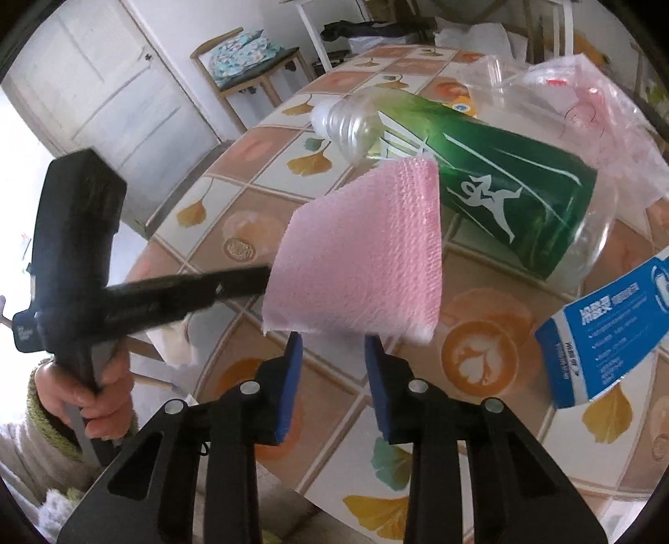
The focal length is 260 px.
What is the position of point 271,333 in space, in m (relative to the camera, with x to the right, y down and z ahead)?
(-0.038, 0.036, 0.155)

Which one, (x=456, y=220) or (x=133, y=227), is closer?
(x=456, y=220)

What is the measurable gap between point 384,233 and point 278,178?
0.582 feet

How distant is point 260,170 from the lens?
0.816 ft

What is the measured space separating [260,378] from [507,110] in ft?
0.829

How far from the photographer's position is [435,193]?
3.34 inches

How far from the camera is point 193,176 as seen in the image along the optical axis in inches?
55.11

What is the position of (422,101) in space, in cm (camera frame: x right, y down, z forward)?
(5.6, -10.8, 12.6)

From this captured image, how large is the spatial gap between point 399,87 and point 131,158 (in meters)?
1.582

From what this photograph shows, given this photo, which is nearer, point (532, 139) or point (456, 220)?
point (532, 139)

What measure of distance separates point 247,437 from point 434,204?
9.5 cm

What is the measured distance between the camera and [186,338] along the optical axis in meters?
0.175

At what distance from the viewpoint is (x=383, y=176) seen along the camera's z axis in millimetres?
98

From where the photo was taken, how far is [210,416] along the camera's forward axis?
61mm

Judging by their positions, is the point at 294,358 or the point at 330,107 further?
the point at 330,107

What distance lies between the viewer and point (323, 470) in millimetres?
109

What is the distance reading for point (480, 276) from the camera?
0.429ft

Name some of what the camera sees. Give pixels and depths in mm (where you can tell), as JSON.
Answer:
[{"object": "green label", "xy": [494, 176], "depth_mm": 95}, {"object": "white door", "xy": [105, 84]}, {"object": "wooden chair", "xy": [260, 74], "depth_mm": 877}, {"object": "single pink ribbed foam sheet", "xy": [360, 260], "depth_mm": 93}]
